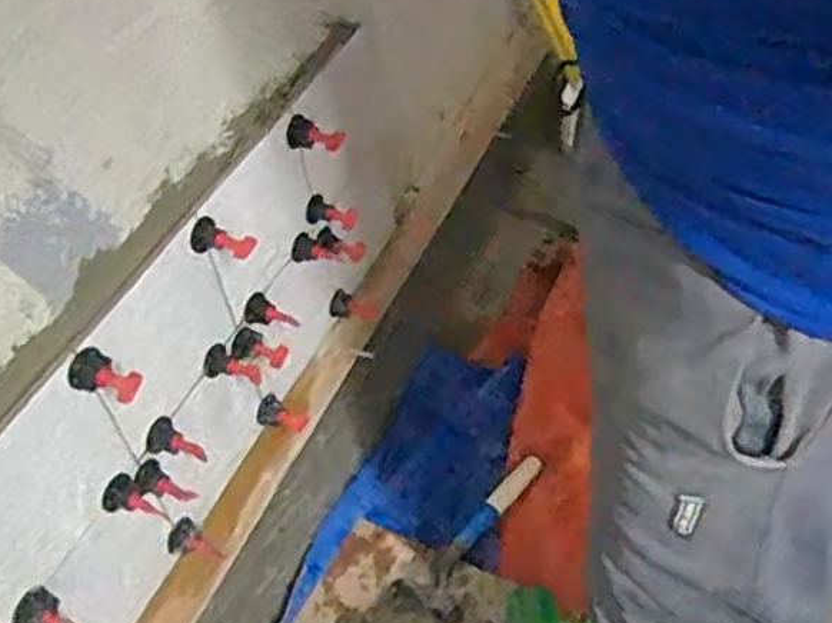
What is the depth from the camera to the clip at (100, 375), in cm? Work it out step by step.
Edges: (70, 361), (137, 394)
Real size across the line of sight ≈ 5.4 cm
Size in the image = √((137 - 70)² + (394 - 361)²) = 75 px
Focal length ≈ 890 px
Distance = focal length · real size / size in the image = 890 · 5.4 / 75 = 64.1 cm
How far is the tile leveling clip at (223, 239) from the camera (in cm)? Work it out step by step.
Edges: (191, 230), (250, 255)
Real size across the line of sight ≈ 5.4 cm
Size in the image = √((250 - 191)² + (255 - 230)²) = 64 px
Distance = focal length · real size / size in the image = 890 · 5.4 / 64 = 75.1 cm
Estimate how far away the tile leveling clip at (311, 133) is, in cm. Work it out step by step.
Edges: (287, 125), (341, 148)
Real size across the line of sight ≈ 5.6 cm
Size in the image = √((341 - 287)² + (148 - 125)²) = 59 px
Distance = focal length · real size / size in the image = 890 · 5.6 / 59 = 84.5 cm
